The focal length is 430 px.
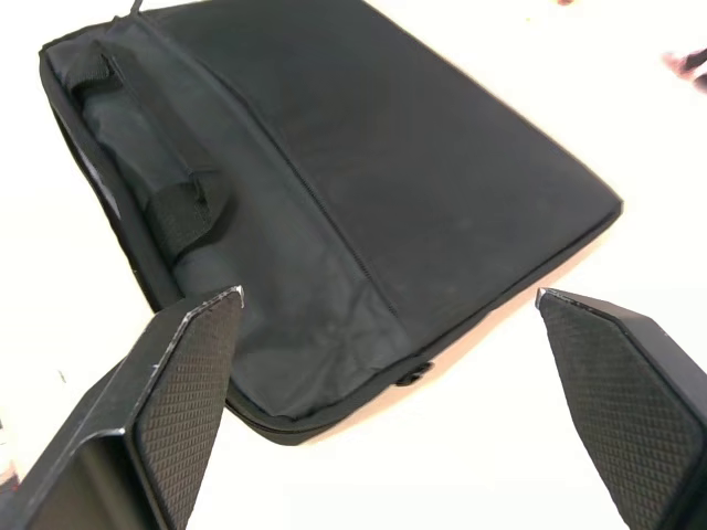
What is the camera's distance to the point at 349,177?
25.7 cm

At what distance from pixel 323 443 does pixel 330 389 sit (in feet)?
0.121

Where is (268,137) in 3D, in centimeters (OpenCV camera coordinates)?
(-5.4, -8.0, 27.6)

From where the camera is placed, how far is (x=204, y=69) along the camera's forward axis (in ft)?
1.053

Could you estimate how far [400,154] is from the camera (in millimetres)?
274

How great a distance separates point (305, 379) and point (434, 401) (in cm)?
7.4

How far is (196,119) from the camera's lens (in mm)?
287

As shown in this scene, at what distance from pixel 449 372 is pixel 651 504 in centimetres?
17.2

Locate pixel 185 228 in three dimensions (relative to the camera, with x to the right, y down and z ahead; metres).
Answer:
(-0.090, -0.019, 0.233)

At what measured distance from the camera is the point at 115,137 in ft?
0.889

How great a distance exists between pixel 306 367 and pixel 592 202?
20.6 centimetres

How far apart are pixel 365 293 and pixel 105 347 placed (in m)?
0.148

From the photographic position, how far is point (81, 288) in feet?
0.849

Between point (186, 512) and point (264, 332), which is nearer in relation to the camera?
point (186, 512)

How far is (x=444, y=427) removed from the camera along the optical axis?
0.218 m

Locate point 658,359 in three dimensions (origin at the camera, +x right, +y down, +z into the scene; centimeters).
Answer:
(4.7, 1.5, 6.7)

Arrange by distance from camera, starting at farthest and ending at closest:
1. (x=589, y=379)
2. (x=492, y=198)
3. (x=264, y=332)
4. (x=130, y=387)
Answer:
(x=492, y=198) → (x=264, y=332) → (x=589, y=379) → (x=130, y=387)

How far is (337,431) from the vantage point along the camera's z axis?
0.216m

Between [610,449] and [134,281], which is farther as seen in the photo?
[134,281]

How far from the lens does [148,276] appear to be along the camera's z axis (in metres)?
0.220

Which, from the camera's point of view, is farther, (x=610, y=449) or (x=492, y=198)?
(x=492, y=198)

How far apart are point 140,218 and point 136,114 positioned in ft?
0.302

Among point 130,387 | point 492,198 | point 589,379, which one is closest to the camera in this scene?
point 130,387
